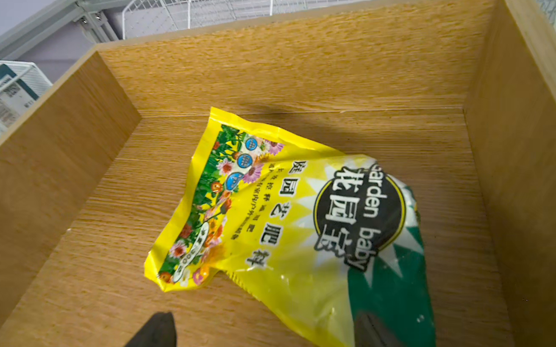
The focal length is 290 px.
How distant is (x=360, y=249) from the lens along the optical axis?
0.395ft

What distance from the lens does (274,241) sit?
0.445 feet

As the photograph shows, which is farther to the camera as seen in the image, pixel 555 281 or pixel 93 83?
pixel 93 83

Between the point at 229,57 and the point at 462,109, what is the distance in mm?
175

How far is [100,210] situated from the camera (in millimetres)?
236

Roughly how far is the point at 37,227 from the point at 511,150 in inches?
12.12

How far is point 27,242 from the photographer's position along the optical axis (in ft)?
0.67

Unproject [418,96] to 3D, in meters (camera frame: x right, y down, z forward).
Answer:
(0.100, -0.052, 0.212)

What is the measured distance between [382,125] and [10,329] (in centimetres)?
30.2

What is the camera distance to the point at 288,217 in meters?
0.14

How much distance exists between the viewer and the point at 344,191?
0.440 feet

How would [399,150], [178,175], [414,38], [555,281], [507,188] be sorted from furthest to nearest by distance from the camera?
[178,175]
[399,150]
[414,38]
[507,188]
[555,281]

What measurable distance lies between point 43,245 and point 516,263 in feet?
0.99

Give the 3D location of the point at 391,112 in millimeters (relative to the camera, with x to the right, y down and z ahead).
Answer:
(87, -44, 226)

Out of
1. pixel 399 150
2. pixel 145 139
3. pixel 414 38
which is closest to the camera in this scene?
pixel 414 38

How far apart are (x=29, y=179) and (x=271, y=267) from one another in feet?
0.66

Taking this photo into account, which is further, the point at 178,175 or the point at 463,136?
the point at 178,175

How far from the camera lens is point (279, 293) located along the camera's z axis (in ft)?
0.42

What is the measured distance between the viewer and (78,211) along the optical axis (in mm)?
238

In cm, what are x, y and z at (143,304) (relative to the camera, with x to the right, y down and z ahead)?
(-8.7, 7.9, 17.9)

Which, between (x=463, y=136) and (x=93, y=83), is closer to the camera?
(x=463, y=136)

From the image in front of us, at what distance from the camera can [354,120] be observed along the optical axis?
0.23 meters

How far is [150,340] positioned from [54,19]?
0.60 metres
